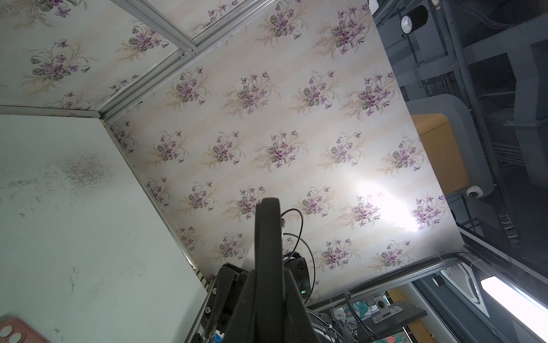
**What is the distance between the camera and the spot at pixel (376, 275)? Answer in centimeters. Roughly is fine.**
78

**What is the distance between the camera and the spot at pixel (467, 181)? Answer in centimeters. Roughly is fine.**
202

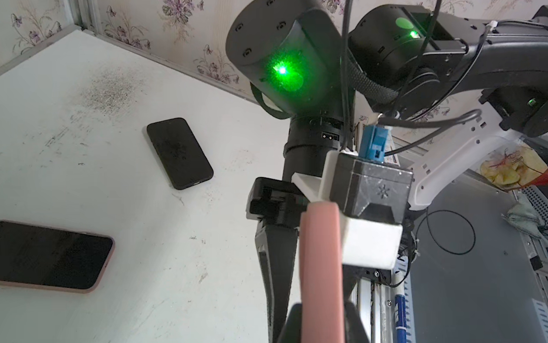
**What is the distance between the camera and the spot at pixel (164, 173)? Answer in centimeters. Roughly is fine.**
58

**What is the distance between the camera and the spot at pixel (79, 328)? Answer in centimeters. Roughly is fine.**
43

